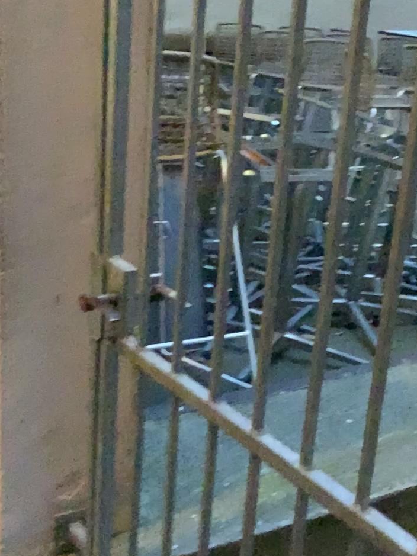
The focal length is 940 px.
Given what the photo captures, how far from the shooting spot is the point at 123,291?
1.88 m

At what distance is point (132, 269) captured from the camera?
1831 mm

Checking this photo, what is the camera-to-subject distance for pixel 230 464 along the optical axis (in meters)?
2.37

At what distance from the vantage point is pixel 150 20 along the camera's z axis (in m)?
1.74

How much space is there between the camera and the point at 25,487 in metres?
2.03

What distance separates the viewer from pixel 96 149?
76.3 inches

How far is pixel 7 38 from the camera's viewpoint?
5.70 ft

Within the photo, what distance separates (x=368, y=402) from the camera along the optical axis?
119 cm

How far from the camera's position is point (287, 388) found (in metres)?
3.06
